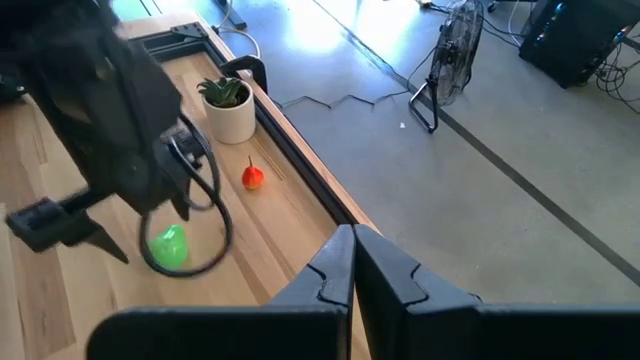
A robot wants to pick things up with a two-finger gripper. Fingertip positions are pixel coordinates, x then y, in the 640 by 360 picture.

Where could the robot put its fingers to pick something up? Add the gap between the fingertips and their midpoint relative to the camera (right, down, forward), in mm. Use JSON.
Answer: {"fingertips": [[233, 175], [273, 186]], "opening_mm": 63, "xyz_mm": [-107, 0, 476]}

